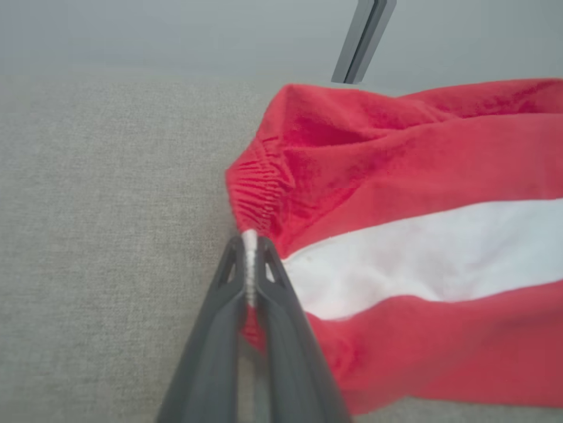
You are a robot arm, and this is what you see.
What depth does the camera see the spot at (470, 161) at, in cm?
14.7
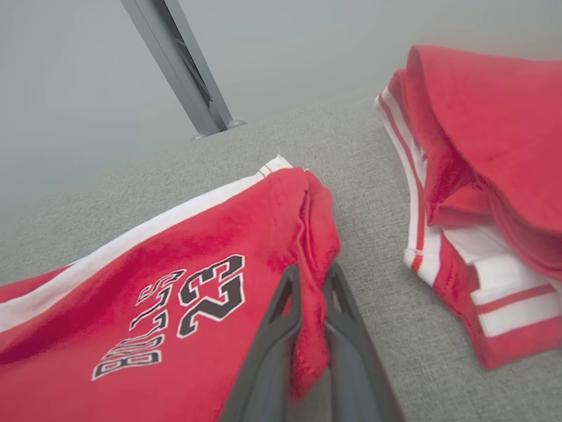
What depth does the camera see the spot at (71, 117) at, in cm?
59.9
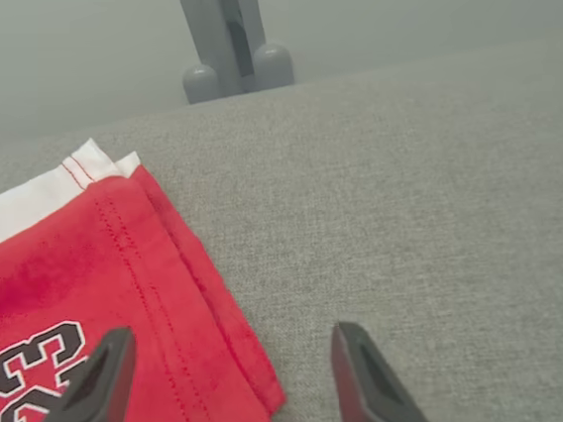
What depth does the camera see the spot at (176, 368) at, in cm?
13.0
